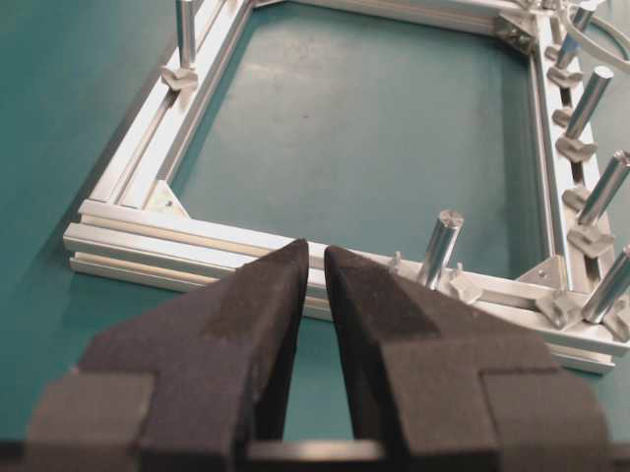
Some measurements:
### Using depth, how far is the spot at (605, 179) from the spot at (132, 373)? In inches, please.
~13.2 in.

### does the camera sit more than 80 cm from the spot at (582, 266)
No.

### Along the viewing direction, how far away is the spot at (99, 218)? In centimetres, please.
~35.5 cm.

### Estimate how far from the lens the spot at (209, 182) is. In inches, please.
~16.3 in.

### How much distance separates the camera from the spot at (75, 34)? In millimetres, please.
~512 mm.

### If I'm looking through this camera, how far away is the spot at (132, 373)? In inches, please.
~3.0 in.

